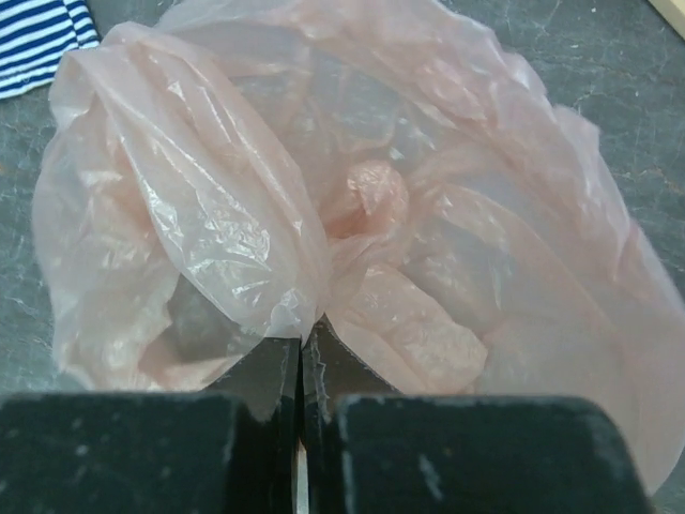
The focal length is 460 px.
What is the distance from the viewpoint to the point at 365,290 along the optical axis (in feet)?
0.593

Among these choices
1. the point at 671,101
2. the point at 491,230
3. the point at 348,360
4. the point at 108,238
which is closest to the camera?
the point at 348,360

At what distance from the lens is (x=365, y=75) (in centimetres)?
20.2

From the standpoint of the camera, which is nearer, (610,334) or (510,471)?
(510,471)

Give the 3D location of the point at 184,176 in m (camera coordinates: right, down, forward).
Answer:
(-0.041, -0.021, 0.117)

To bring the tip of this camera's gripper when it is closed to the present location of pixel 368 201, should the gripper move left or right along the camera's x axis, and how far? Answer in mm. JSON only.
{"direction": "right", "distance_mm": 24}

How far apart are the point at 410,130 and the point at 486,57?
0.136 feet

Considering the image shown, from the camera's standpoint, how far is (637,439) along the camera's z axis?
0.207 metres

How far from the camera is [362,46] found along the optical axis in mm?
202

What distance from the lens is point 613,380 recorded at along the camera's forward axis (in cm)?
20.5

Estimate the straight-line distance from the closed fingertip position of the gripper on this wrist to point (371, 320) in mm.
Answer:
40

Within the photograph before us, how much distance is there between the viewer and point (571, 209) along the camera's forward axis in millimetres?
200

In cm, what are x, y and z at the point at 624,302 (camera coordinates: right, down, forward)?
(11.8, 1.9, 20.2)

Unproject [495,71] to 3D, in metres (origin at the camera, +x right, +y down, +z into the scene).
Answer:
(0.063, -0.077, 0.196)

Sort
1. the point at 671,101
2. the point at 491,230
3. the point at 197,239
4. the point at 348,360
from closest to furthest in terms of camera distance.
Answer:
1. the point at 348,360
2. the point at 197,239
3. the point at 491,230
4. the point at 671,101

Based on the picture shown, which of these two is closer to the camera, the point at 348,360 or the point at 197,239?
the point at 348,360

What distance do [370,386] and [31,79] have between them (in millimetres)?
364

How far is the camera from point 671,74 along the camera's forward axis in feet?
1.036

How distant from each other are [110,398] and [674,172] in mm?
367

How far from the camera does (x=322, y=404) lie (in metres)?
0.071

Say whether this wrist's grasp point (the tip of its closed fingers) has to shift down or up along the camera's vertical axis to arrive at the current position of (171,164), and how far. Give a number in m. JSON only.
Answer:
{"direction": "up", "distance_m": 0.042}

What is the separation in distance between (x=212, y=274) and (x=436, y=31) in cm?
14.9

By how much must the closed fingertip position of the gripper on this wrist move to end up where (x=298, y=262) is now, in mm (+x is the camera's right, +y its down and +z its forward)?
(2, -16, -32)

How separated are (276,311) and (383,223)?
0.304 ft

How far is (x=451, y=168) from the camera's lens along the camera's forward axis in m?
0.204

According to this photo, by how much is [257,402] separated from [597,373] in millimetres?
184

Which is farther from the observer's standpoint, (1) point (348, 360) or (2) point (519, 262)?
(2) point (519, 262)
